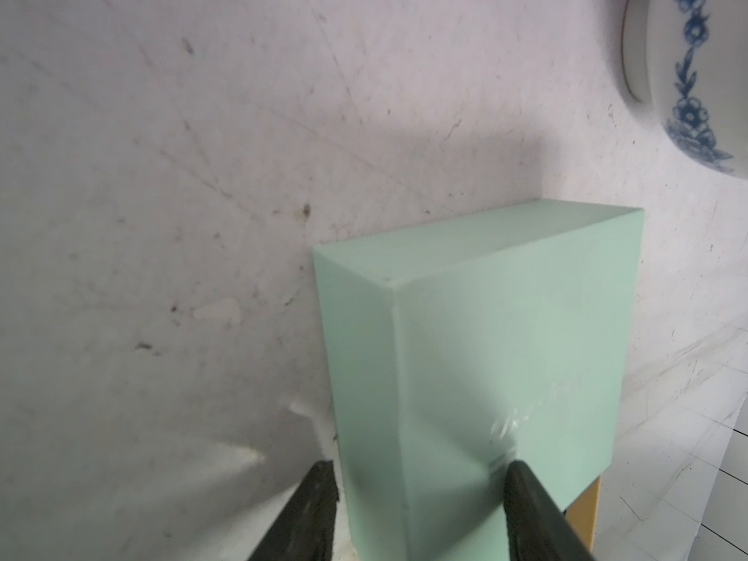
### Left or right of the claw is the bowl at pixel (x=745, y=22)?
right

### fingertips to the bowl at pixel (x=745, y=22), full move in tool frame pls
right: 8.9 centimetres; up: 9.9 centimetres; forward: 4.8 centimetres

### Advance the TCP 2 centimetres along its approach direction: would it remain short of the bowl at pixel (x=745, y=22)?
yes

